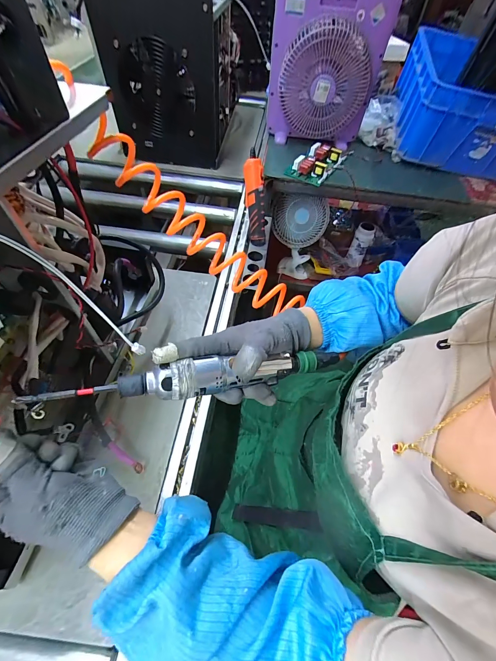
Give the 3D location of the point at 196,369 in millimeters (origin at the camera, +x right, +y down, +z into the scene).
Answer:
(-51, 41, 282)

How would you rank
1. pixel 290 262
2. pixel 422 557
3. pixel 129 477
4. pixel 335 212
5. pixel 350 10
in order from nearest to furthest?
pixel 422 557 → pixel 129 477 → pixel 350 10 → pixel 290 262 → pixel 335 212

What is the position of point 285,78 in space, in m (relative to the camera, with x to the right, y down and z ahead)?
(0.107, -0.691, 0.824)

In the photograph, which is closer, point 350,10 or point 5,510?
point 5,510

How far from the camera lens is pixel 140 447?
423 millimetres

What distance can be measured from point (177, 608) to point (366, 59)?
1194 mm

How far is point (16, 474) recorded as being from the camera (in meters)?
0.226

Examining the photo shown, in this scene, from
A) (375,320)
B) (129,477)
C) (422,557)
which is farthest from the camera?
(129,477)

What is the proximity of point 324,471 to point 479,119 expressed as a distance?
1054 millimetres

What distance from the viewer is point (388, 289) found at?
36.6 cm

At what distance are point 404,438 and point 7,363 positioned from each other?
0.454 m

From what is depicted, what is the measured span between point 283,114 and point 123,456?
1030 millimetres

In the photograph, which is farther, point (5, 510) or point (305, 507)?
point (305, 507)

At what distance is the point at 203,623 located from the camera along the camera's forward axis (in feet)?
0.646

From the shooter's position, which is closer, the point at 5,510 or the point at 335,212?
the point at 5,510

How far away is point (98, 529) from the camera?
0.227m

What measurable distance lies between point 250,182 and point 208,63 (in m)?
0.346

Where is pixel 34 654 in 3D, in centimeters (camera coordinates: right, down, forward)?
(-24.4, 37.3, 30.7)

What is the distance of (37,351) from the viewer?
337 mm

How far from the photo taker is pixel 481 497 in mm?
163

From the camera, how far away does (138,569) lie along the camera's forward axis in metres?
0.209

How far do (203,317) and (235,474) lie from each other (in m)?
0.321

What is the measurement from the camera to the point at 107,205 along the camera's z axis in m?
0.811
